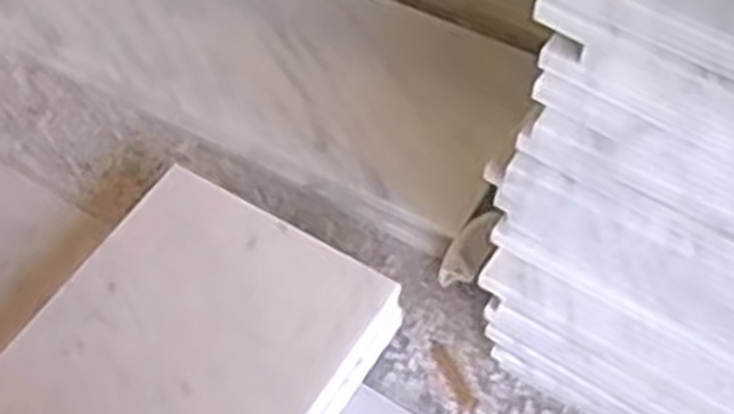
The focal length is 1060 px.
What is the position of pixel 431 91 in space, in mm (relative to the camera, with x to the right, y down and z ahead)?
(40, -74, 689)

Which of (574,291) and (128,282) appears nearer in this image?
(574,291)

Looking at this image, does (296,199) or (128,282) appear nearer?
(128,282)

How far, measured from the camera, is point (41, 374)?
523 mm

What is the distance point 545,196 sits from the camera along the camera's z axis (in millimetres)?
439

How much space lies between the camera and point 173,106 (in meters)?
0.674

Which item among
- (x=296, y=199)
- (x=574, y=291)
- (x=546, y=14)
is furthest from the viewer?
(x=296, y=199)

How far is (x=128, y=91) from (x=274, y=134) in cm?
10.1

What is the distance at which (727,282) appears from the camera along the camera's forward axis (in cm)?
42.0

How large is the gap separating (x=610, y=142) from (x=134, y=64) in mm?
375

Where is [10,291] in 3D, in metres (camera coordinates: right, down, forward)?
(-0.207, 0.049, 0.599)

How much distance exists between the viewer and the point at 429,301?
2.030ft

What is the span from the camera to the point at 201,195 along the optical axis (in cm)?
59.2

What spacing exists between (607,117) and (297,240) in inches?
8.88

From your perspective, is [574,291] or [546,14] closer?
[546,14]

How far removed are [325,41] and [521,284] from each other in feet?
0.842

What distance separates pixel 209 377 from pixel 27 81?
29.4 centimetres

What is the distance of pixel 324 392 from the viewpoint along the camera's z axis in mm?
536

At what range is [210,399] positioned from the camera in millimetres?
526

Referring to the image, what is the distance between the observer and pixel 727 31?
359 millimetres

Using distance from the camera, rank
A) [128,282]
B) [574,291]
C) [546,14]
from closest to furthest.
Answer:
[546,14] < [574,291] < [128,282]

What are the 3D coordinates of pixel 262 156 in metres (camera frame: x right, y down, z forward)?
(-0.066, -0.032, 0.663)

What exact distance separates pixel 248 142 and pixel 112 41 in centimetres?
12.1
